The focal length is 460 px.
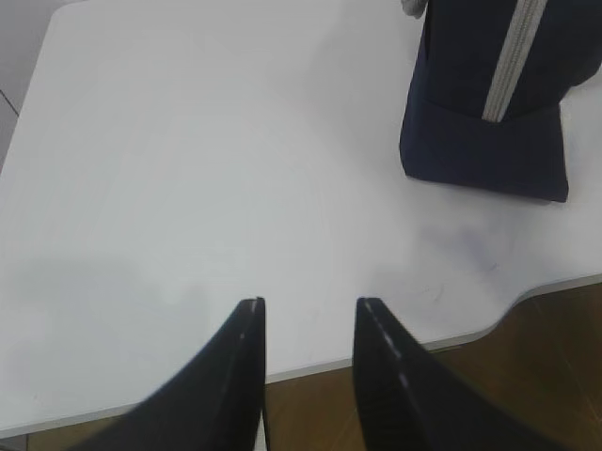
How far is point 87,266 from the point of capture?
379mm

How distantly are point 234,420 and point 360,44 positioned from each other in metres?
0.55

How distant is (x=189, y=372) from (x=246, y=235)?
0.31m

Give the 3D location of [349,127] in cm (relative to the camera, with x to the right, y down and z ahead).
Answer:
(4.9, -8.4, 47.0)

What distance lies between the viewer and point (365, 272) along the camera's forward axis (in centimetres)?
35.9

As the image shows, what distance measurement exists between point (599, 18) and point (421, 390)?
296mm

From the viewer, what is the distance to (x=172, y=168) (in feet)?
1.47

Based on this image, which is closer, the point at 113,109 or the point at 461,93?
the point at 461,93

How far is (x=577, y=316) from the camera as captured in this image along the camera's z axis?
0.36 meters

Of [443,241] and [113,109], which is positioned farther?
[113,109]

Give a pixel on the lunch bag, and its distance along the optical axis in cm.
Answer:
(490,103), 32.7 cm

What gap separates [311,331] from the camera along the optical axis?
0.33 meters

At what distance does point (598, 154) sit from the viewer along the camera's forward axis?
1.384 ft

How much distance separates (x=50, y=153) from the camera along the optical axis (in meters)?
0.47

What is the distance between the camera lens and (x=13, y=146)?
0.48 metres

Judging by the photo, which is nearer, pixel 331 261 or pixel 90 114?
pixel 331 261

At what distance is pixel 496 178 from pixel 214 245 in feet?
0.78

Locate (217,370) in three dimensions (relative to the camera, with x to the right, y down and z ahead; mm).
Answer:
(-15, 28, 82)
